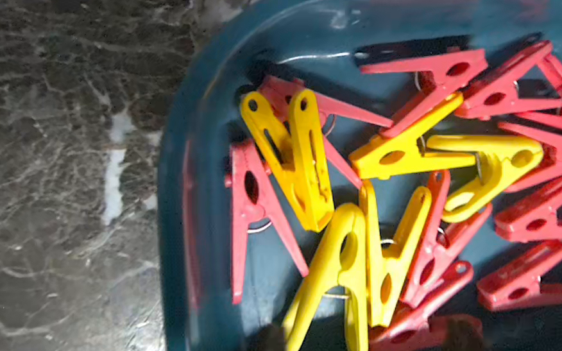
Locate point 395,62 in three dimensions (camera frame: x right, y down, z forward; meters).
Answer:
(0.047, -0.044, 0.170)

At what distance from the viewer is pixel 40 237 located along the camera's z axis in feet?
0.575

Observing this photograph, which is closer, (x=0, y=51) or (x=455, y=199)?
(x=0, y=51)

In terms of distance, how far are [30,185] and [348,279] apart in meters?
0.118

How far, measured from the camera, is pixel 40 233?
0.175 metres

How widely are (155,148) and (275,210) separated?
50mm

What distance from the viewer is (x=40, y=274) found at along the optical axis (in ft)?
0.584

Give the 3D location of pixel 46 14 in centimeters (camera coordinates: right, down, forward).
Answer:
(-7.9, -5.3, 16.0)

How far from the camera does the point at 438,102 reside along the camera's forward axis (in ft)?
0.565

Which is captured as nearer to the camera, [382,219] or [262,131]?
[262,131]

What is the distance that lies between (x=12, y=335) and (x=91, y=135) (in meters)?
0.070

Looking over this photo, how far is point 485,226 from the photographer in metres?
0.202

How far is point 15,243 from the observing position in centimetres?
17.5

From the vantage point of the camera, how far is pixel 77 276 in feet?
0.590

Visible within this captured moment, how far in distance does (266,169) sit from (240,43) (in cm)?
7.0

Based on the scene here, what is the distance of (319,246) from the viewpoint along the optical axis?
181 mm
